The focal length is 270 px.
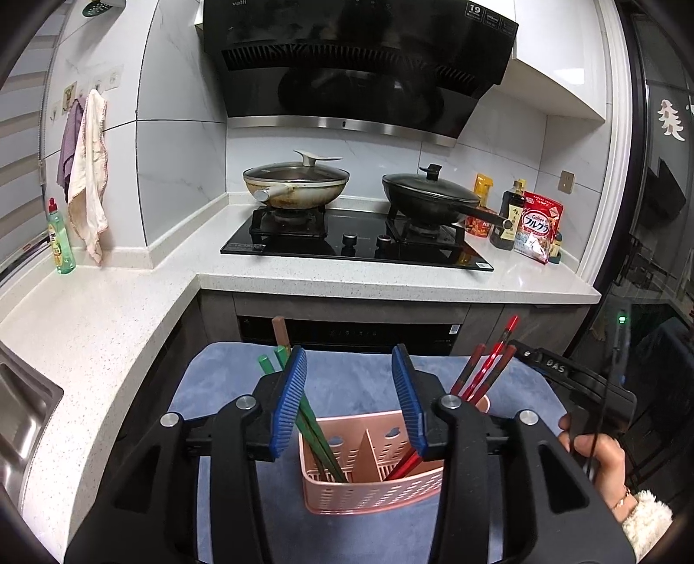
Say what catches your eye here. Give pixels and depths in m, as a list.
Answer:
- blue mat [347, 382]: 0.405 m
- pink caddy [373, 490]: 0.169 m

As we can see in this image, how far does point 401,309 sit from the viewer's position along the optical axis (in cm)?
62.6

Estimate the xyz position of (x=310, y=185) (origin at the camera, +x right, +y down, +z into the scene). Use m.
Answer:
(-0.095, -0.247, 0.647)

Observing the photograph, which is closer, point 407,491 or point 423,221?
point 407,491

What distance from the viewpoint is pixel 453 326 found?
2.226 ft

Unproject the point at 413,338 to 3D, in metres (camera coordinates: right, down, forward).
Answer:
(0.175, 0.152, 0.688)

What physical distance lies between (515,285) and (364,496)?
674 mm

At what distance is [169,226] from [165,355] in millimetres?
379

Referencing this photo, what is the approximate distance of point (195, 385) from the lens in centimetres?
35.1

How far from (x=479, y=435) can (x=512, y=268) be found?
846 millimetres

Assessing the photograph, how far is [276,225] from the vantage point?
0.767m

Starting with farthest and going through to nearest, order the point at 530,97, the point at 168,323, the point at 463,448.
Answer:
the point at 530,97 > the point at 168,323 > the point at 463,448

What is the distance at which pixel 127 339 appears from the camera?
0.326m

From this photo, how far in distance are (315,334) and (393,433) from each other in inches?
17.25

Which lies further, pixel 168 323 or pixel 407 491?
pixel 168 323

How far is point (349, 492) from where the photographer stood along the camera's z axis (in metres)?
0.166

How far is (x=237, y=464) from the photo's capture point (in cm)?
5.6

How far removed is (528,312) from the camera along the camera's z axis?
0.676 meters
